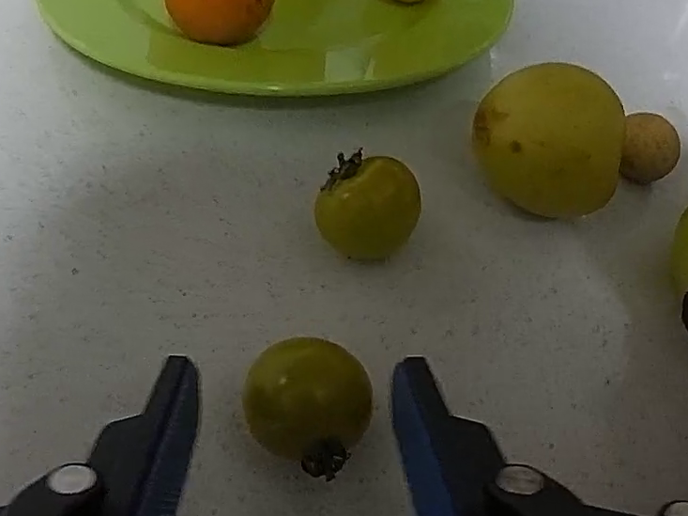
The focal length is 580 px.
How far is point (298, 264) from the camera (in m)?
0.16
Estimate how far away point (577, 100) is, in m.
0.15
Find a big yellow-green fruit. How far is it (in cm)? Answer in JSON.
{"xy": [549, 141], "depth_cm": 15.2}
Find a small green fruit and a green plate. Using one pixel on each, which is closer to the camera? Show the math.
Small green fruit: pixel (305, 402), depth ~ 11.5 cm
Green plate: pixel (114, 30), depth ~ 20.5 cm
Depths: 11.5 < 20.5
Closer: small green fruit
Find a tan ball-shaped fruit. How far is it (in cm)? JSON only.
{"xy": [650, 145], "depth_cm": 18.1}
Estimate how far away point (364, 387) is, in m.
0.12
